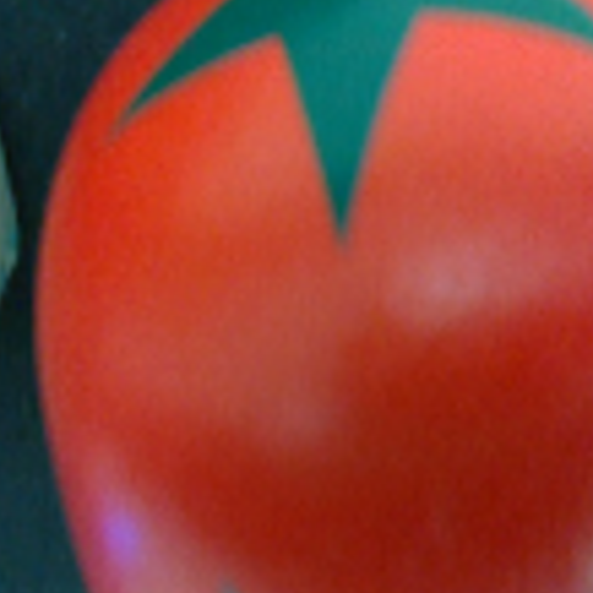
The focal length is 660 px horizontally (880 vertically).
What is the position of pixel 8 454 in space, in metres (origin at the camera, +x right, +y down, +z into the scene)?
(-0.033, 0.013, 0.077)

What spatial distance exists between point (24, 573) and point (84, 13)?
0.053 m

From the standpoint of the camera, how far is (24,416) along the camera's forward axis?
0.075 metres

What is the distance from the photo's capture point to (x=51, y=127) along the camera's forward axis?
64 millimetres

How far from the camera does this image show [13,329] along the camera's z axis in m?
0.071

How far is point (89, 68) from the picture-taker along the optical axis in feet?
0.204

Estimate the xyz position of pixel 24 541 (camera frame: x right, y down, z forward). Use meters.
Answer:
(-0.033, 0.022, 0.082)

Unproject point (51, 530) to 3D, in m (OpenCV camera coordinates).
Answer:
(-0.030, 0.021, 0.082)

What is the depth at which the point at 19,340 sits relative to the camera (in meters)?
0.071

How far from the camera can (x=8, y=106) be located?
0.063 metres

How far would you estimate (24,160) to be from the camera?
0.065m

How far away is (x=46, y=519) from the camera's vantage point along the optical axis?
0.266 feet

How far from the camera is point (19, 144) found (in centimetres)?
6.5
